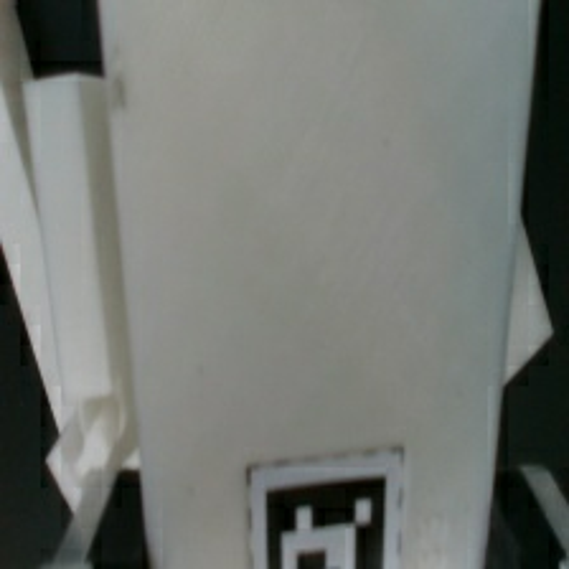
Would you say the spot at 46,514 lies more than 0.2m from where the camera is? Return JSON.
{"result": true}

Report the point-to-point distance between the spot at 97,39 and the spot at 31,534. Use m. Return JSON.
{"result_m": 0.178}

am i right that the spot at 31,534 is further from camera than the spot at 8,260
Return JSON.
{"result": true}

The spot at 537,367 and the spot at 97,39: which is further from the camera? Return JSON.
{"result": "spot at 537,367"}

The spot at 11,397 vs the spot at 26,199, which is nearer the lens? Return JSON.
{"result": "spot at 26,199"}

distance from the spot at 8,260 to the spot at 537,367, in m? Return JSON.
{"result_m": 0.309}

